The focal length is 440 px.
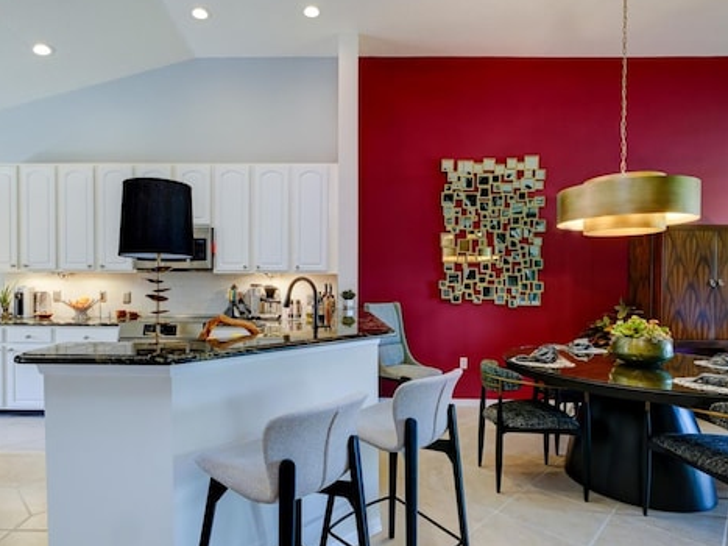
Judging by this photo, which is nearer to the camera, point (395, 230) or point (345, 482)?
point (345, 482)

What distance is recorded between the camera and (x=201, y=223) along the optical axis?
14.1 feet

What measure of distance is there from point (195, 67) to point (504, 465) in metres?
4.75

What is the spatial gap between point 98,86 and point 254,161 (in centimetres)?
184

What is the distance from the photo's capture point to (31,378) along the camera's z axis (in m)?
3.75

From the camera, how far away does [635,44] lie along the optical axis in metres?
4.60

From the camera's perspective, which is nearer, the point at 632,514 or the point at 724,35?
the point at 632,514

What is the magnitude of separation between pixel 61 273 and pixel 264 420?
3859 mm

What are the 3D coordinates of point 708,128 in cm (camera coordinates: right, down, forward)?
(343, -144, 487)

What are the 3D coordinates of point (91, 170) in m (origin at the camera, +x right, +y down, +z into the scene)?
(-2.71, -1.01, 4.14)

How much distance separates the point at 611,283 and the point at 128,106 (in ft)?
17.6

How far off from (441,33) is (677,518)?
160 inches

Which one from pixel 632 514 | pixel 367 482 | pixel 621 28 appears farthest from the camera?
pixel 621 28

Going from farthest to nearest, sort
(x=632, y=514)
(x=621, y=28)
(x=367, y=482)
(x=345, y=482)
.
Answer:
(x=621, y=28)
(x=632, y=514)
(x=367, y=482)
(x=345, y=482)

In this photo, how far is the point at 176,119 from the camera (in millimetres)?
4602

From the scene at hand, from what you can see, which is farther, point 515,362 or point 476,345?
point 476,345

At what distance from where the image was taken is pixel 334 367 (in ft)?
6.66

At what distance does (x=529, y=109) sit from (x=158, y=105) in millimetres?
3880

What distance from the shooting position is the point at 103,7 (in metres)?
3.49

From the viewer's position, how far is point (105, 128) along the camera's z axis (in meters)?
4.50

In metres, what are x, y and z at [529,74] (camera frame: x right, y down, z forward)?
(1.64, -2.01, 4.73)

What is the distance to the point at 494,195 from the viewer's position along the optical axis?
4.65 metres

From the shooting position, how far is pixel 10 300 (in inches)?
165
